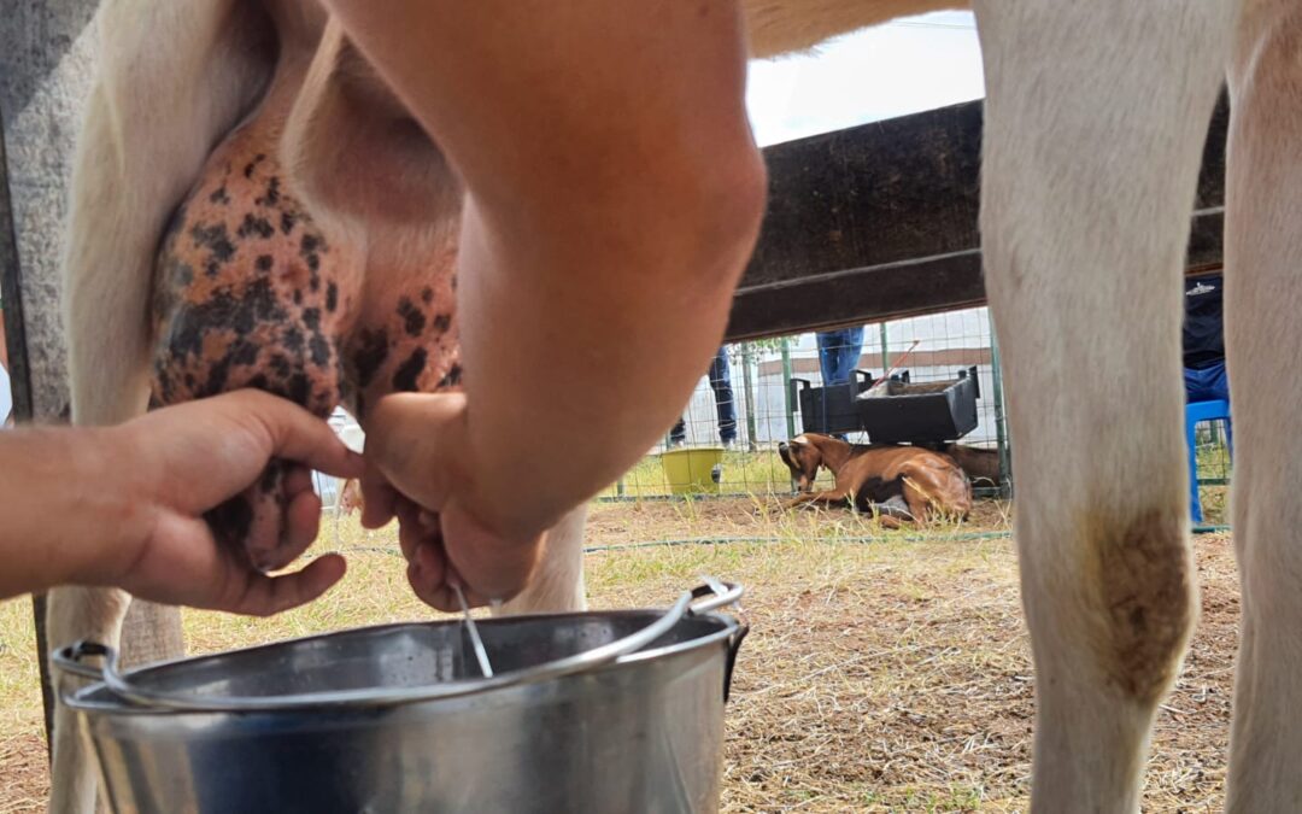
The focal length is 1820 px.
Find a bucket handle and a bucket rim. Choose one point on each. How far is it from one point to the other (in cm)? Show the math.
Bucket handle: pixel (389, 697), depth ≈ 75.3 cm
Bucket rim: pixel (462, 692), depth ≈ 76.3 cm
Offset across the image ≈ 2.9 cm
Depth offset = 76.3 - 75.3 = 1.0 cm
Distance = sqrt(offset across the image^2 + depth offset^2) = sqrt(2.9^2 + 1.0^2) = 3.1 cm
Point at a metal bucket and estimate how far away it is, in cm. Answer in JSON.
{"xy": [429, 715], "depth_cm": 76.7}
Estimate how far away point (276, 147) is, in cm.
110.5
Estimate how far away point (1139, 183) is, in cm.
76.5
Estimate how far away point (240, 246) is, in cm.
106.4
